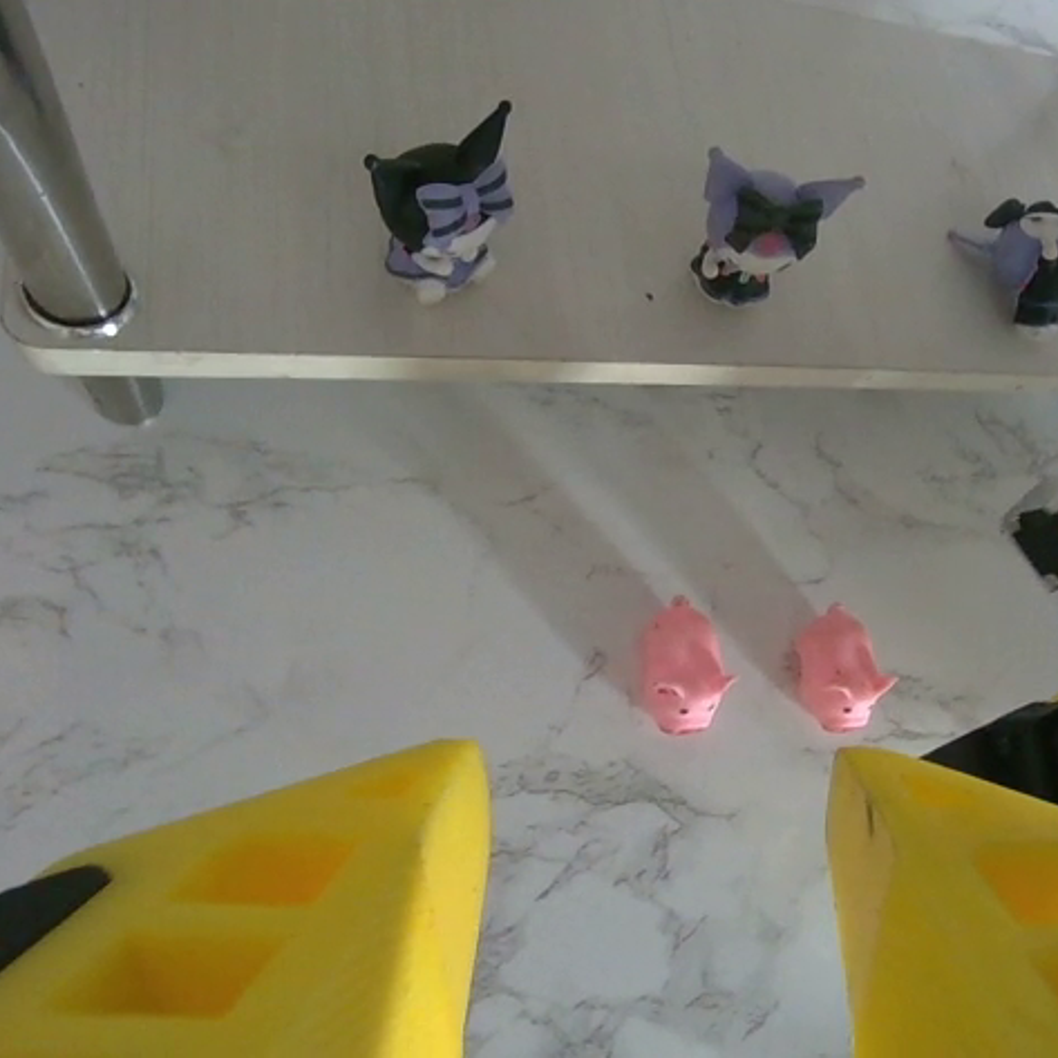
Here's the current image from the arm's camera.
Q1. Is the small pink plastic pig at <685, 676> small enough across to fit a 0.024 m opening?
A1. No.

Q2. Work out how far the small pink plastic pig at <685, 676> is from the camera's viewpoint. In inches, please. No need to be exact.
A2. The small pink plastic pig at <685, 676> sits about 13 in away.

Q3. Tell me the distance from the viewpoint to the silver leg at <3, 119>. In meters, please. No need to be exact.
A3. It's 0.19 m away.

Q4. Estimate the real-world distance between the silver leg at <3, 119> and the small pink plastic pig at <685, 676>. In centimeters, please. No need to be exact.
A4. Estimated: 25 cm.

